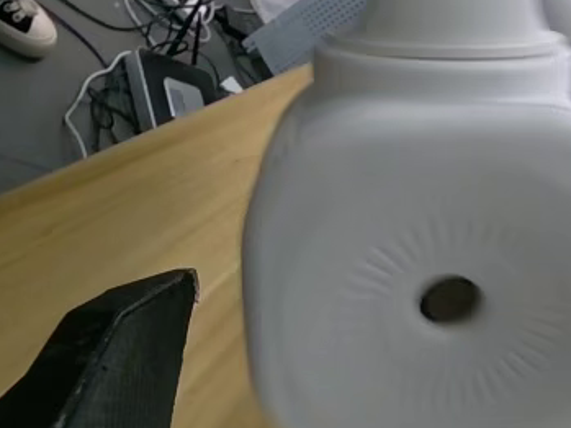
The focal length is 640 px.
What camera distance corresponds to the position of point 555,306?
8.2 centimetres

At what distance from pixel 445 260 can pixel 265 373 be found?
0.103 ft

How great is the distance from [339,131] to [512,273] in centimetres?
3.0

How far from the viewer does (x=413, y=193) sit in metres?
0.078

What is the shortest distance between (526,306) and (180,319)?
4.9cm

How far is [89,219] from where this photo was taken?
331 millimetres

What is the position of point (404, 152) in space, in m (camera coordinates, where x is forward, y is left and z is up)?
(0.076, -0.014, 0.007)

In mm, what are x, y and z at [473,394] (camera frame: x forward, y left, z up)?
(91, -27, -26)

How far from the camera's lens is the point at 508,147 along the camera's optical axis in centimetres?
7.4

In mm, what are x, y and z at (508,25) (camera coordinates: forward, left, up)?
(76, -27, 23)

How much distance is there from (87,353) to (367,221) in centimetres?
3.6

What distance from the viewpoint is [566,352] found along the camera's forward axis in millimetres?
84

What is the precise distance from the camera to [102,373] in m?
0.071

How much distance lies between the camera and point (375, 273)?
85 millimetres

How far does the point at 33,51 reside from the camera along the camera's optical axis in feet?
3.520

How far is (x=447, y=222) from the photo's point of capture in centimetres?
8.0
